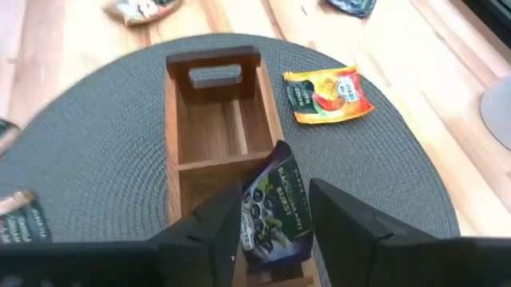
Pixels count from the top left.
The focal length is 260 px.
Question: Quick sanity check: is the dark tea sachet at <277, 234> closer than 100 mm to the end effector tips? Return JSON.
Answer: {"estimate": true}

